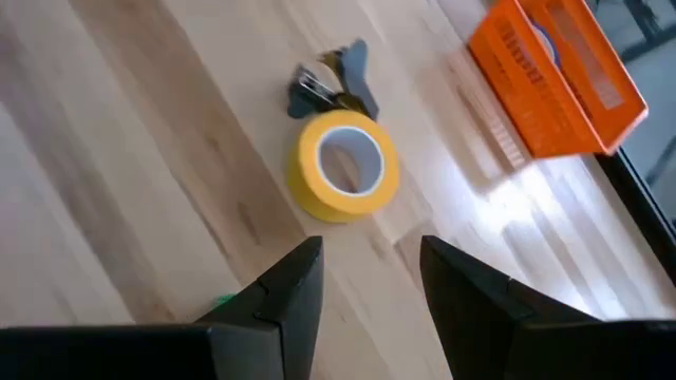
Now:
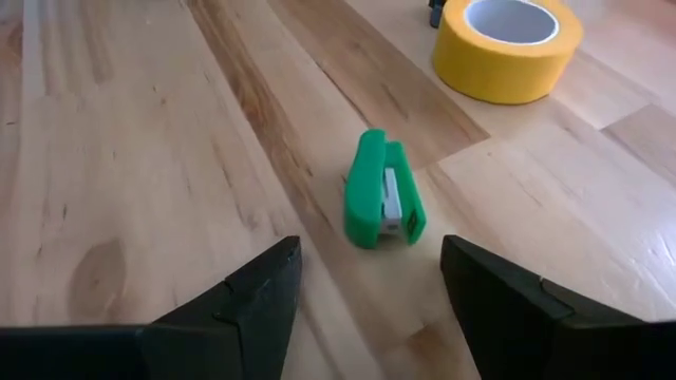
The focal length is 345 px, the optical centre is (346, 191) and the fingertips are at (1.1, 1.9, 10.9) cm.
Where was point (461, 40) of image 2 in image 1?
[304, 181]
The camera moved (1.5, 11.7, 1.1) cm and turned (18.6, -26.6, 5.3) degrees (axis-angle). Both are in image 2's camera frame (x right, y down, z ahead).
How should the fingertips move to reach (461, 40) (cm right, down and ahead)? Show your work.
In image 1: (304, 181)
Lens distortion: small
With the camera's turn undone = (304, 181) rotated by (-18.6, 26.6, -5.3) degrees = (477, 297)
Shift in y = 297 - 40 = 257 px
Pixels from centre = 297 - 191 = 106 px
Depth = (focal length * move down - pixels from centre * move ahead) / shift = (345 * 11.7 - 106 * 1.1) / 257 = (4036.5 - 116.6) / 257 = 3919.9 / 257 = 15.3 cm
Right of the camera = (x - centre x) * depth / focal length = (461 - 346) * 15.3 / 345 = 5.1 cm
Down from the camera = (y - centre y) * depth / focal length = (40 - 191) * 15.3 / 345 = -6.7 cm
Offset = (right, down, depth) - fingertips = (5.1, -6.7, 15.3) - (1.1, 1.9, 10.9) = (4.0, -8.6, 4.4) cm
Is that point where the fingertips would close? no
